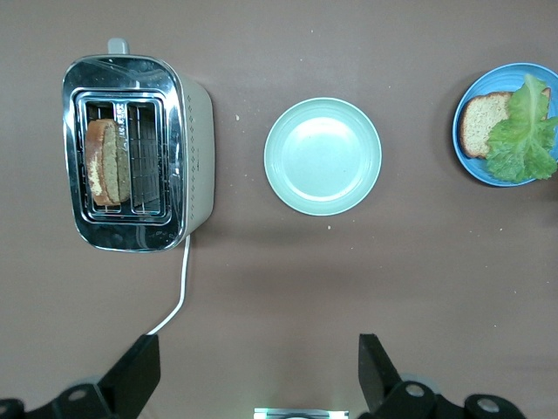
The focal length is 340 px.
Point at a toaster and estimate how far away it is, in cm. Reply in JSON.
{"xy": [161, 111], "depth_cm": 41.0}
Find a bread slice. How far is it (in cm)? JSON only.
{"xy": [107, 165], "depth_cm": 39.2}
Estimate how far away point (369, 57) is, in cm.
56.2
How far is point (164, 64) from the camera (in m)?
0.405
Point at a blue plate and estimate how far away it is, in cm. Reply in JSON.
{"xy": [506, 78], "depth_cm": 55.4}
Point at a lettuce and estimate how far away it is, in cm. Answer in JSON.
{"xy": [521, 139], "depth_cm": 53.8}
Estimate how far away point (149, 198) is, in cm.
44.8
